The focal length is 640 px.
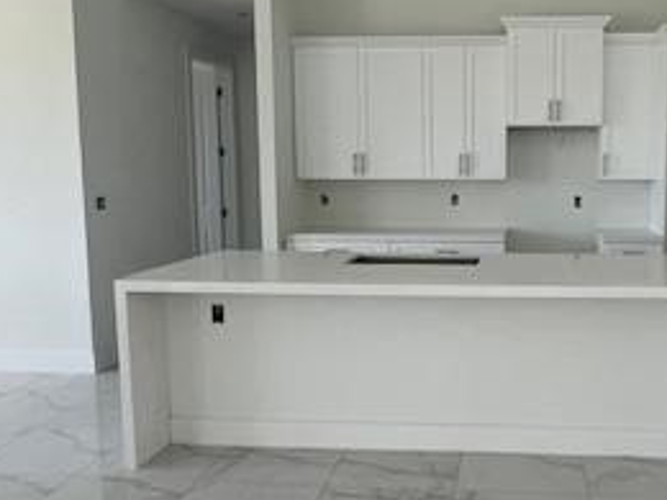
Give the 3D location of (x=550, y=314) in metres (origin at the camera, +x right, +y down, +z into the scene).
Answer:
(0.98, 0.29, 2.74)

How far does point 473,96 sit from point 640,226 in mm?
1653

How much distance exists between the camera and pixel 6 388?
443 cm

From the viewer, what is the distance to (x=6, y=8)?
442 cm

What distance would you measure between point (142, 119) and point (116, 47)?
519 mm

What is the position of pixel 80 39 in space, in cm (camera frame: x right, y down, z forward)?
(-147, -130, 439)

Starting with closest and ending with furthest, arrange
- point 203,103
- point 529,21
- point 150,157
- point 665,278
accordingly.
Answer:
point 665,278, point 529,21, point 150,157, point 203,103

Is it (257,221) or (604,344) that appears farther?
(257,221)

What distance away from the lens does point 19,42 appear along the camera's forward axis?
4431 mm

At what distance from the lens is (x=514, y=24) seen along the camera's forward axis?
4351mm

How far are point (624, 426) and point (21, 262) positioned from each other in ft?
12.5

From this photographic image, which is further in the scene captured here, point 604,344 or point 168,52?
point 168,52

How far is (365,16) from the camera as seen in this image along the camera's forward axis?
507 centimetres

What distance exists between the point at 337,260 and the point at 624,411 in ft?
5.10

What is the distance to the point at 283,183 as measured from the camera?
4812 millimetres

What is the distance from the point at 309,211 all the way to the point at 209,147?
1507 millimetres

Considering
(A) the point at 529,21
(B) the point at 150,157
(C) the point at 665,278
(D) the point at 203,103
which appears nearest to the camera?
(C) the point at 665,278

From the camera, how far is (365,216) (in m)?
5.26

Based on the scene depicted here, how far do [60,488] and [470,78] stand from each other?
11.2ft

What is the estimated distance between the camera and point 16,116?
451 centimetres

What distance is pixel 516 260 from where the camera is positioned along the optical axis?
9.96ft

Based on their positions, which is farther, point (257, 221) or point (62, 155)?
point (257, 221)

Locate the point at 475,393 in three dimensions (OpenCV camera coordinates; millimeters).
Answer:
(673, 659, 2908)
